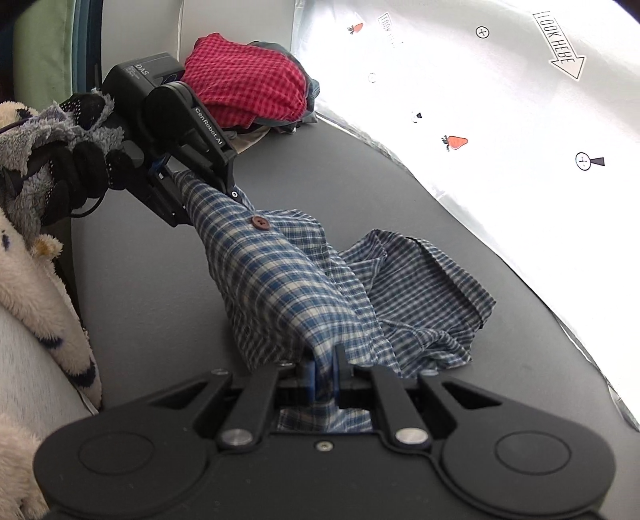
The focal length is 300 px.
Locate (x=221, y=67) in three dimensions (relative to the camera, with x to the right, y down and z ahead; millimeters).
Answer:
(-246, -484, 539)

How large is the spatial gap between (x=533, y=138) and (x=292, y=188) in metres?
0.481

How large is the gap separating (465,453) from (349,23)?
1004mm

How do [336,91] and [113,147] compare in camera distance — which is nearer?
[113,147]

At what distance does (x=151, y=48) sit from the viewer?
23.16 inches

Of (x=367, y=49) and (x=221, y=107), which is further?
(x=367, y=49)

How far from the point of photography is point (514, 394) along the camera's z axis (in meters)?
0.371

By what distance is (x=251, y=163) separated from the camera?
0.631m

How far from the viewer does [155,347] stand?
31.2cm

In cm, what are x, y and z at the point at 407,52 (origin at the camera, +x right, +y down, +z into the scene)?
(19.4, -52.9, 54.3)

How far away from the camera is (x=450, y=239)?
594mm

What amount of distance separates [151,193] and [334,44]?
0.869 meters

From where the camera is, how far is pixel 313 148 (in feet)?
2.421

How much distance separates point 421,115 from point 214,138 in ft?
1.860

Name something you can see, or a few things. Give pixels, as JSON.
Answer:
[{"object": "brown button", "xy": [260, 222]}]

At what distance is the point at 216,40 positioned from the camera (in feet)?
2.067

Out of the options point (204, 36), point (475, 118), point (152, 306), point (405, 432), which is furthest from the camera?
point (204, 36)

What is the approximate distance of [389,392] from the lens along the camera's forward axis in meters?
0.077
